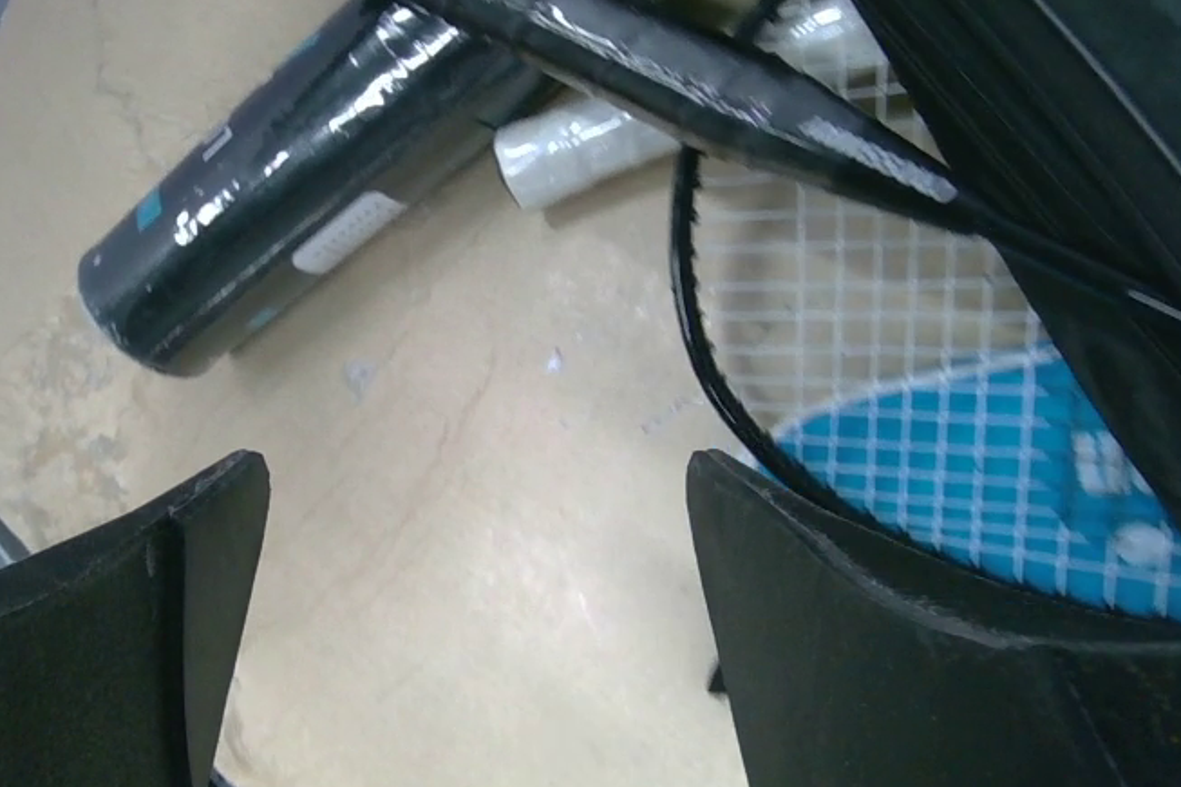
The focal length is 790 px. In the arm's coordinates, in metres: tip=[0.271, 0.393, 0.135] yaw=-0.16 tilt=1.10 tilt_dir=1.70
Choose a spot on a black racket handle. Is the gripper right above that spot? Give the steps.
Black racket handle: at (691, 78)
Going straight down, the gripper lands at: (663, 473)
Error right in the picture ≈ 0.035 m
Error up in the picture ≈ 0.087 m
Picture right, in the arm's axes = (cos(yaw), sin(yaw)) = (cos(-0.16), sin(-0.16)) = (0.987, -0.159)
Picture up, in the arm's axes = (-sin(yaw), cos(yaw)) = (0.159, 0.987)
Move = error right × picture right + error up × picture up = 0.035 × (0.987, -0.159) + 0.087 × (0.159, 0.987) = (0.048, 0.080) m
New position = tip + move = (0.271, 0.393) + (0.048, 0.080) = (0.319, 0.473) m
Distance to move = √(0.048² + 0.080²) = 0.093 m
Lined up (within 0.02 m)? 0.093 ≥ 0.02, so no
